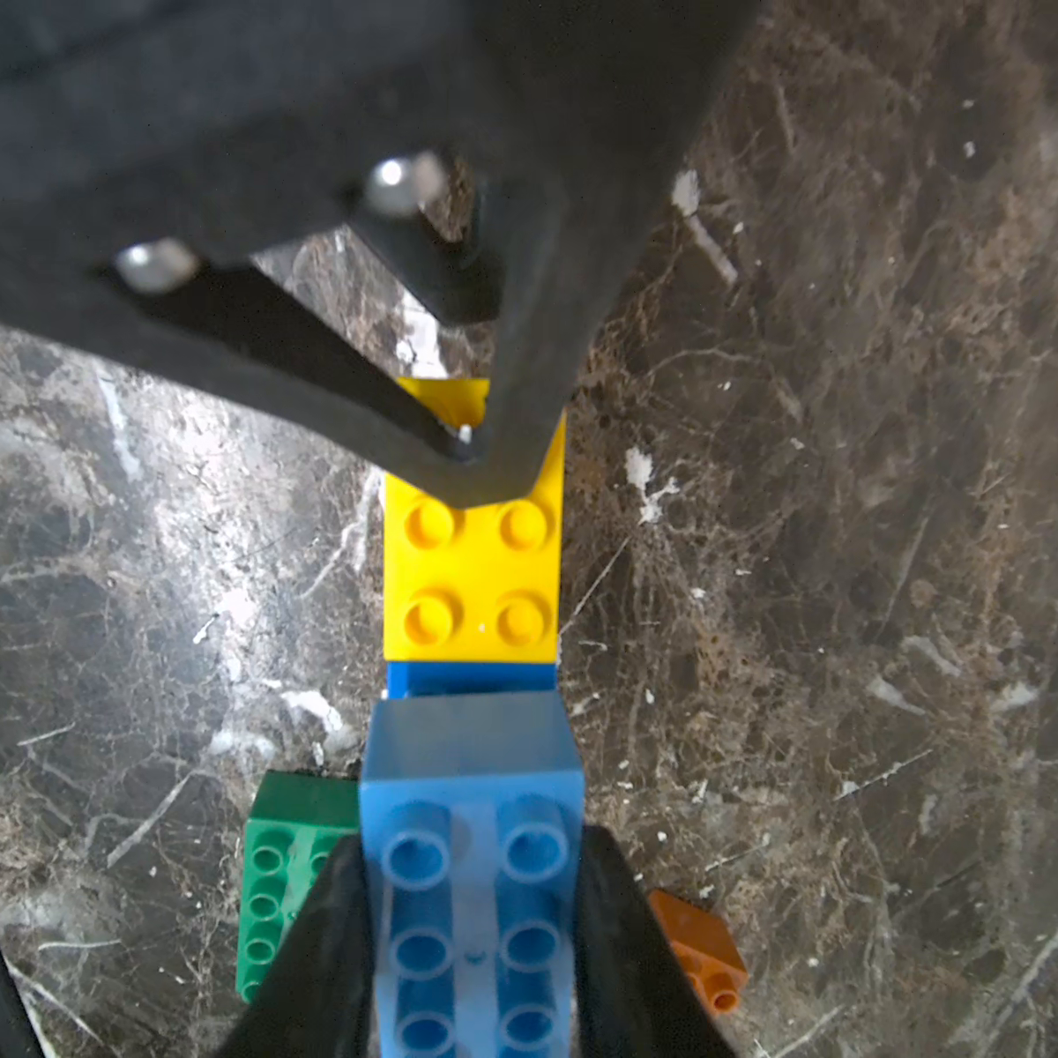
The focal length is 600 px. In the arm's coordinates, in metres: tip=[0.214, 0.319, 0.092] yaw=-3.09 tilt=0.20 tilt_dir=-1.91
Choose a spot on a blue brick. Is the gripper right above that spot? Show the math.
Blue brick: pixel (413, 677)
Where the gripper would land: (474, 867)
Gap right in the image ≈ -0.010 m
Gap up in the image ≈ 0.020 m
Image right, in the arm's axes = (cos(yaw), sin(yaw)) = (cos(-3.09), sin(-3.09)) = (-0.999, -0.052)
Image up, in the arm's axes = (-sin(yaw), cos(yaw)) = (0.052, -0.999)
Move = gap right * image right + gap up * image up = -0.010 * (-0.999, -0.052) + 0.020 * (0.052, -0.999) = (0.011, -0.019) m
Target = tip + move = (0.214, 0.319) + (0.011, -0.019) = (0.225, 0.300) m
Distance to move = sqrt(0.011^2 + (-0.019)^2) = 0.022 m
Lined up (within 0.02 m)? 0.022 >= 0.02, so no
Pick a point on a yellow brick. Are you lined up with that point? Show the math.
Yellow brick: pixel (471, 563)
Where the gripper would land: (474, 867)
Gap right in the image ≈ 0.001 m
Gap up in the image ≈ 0.040 m
Image right, in the arm's axes = (cos(yaw), sin(yaw)) = (cos(-3.09), sin(-3.09)) = (-0.999, -0.052)
Image up, in the arm's axes = (-sin(yaw), cos(yaw)) = (0.052, -0.999)
Move = gap right * image right + gap up * image up = 0.001 * (-0.999, -0.052) + 0.040 * (0.052, -0.999) = (0.001, -0.040) m
Target = tip + move = (0.214, 0.319) + (0.001, -0.040) = (0.215, 0.279) m
Distance to move = sqrt(0.001^2 + (-0.040)^2) = 0.040 m
Lined up (within 0.02 m)? 0.040 >= 0.02, so no
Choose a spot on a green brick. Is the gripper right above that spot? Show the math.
Green brick: pixel (301, 821)
Where the gripper would land: (474, 867)
Gap right in the image ≈ -0.044 m
Gap up in the image ≈ -0.047 m, after correcting for the viewing angle (in raw pixels, the point is above the landing spot)
Image right, in the arm's axes = (cos(yaw), sin(yaw)) = (cos(-3.09), sin(-3.09)) = (-0.999, -0.052)
Image up, in the arm's axes = (-sin(yaw), cos(yaw)) = (0.052, -0.999)
Move = gap right * image right + gap up * image up = -0.044 * (-0.999, -0.052) + (-0.047) * (0.052, -0.999) = (0.042, 0.049) m
Target = tip + move = (0.214, 0.319) + (0.042, 0.049) = (0.256, 0.368) m
Distance to move = sqrt(0.042^2 + 0.049^2) = 0.065 m
Lined up (within 0.02 m)? 0.065 >= 0.02, so no
